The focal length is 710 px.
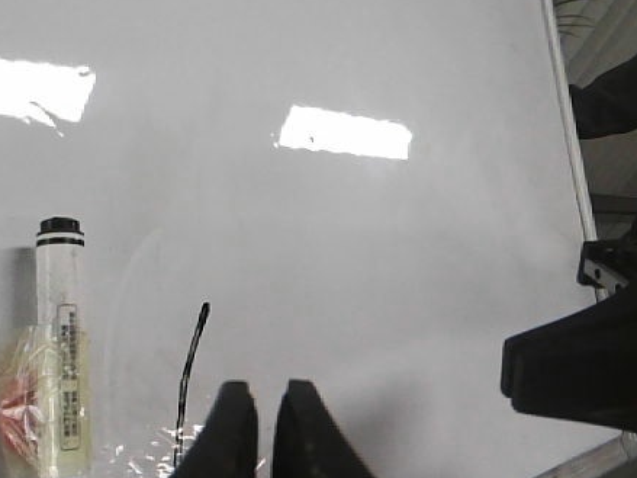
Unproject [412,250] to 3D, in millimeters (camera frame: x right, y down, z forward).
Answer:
(52, 6, 403)

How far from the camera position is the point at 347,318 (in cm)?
34.8

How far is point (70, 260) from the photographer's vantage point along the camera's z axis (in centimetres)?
22.5

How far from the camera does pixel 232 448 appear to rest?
8.9 centimetres

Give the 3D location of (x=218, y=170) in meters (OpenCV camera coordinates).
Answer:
(-0.043, -0.029, 0.303)

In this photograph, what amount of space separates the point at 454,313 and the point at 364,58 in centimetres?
15.5

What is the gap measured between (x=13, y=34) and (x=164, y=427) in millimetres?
150

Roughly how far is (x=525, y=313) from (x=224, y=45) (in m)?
0.282

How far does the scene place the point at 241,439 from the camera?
92mm

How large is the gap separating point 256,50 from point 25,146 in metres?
0.132

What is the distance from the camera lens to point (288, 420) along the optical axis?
3.89 inches

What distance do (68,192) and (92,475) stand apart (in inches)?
3.84

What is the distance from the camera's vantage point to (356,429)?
1.106ft

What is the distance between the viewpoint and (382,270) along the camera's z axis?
0.377 metres

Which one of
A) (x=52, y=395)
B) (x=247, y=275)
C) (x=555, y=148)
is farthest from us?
(x=555, y=148)

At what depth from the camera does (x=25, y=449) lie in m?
0.216

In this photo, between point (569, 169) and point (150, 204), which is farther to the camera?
point (569, 169)

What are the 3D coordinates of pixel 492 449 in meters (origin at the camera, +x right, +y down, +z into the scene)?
(0.101, 0.122, 0.427)

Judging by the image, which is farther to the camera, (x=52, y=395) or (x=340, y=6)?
(x=340, y=6)

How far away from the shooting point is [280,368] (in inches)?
12.17

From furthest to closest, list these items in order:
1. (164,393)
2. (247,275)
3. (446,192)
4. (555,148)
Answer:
1. (555,148)
2. (446,192)
3. (247,275)
4. (164,393)

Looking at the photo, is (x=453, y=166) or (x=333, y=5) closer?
(x=333, y=5)

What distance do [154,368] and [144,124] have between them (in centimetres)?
9.5
